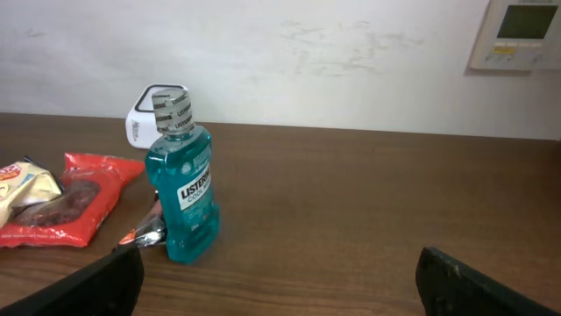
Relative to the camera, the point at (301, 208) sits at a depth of 385 mm.
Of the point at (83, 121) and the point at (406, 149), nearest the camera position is the point at (406, 149).
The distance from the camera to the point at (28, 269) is 288 mm.
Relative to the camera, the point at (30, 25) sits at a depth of 576 mm.
